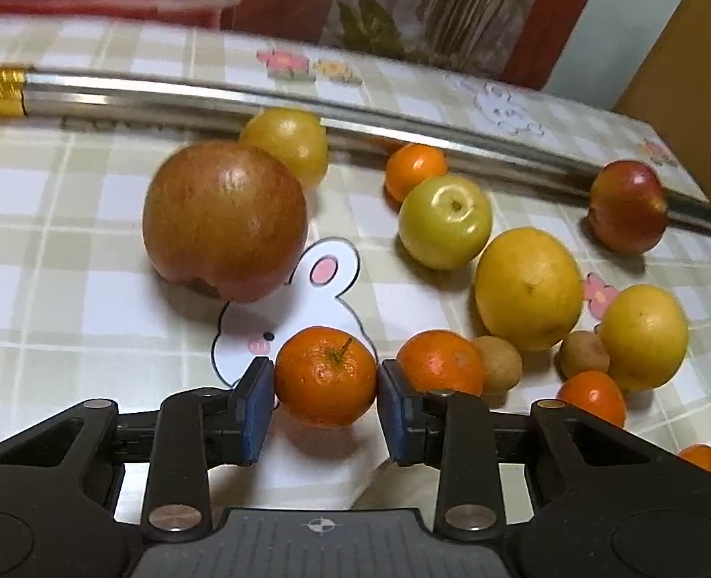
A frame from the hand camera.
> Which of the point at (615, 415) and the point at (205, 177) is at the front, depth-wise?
Between the point at (205, 177) and the point at (615, 415), the nearer to the camera turns out to be the point at (205, 177).
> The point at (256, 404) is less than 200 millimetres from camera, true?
yes
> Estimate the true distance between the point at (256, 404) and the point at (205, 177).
The point at (256, 404) and the point at (205, 177) are 89 millimetres apart.
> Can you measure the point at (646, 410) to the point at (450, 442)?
Between the point at (646, 410) and the point at (450, 442), the distance is 232 millimetres.
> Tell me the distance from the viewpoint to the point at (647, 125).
In camera coordinates, the point at (647, 125) has a depth of 583 millimetres.
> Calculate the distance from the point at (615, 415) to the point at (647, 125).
The Euclidean distance from the point at (615, 415) to the point at (647, 125) measures 548 millimetres.
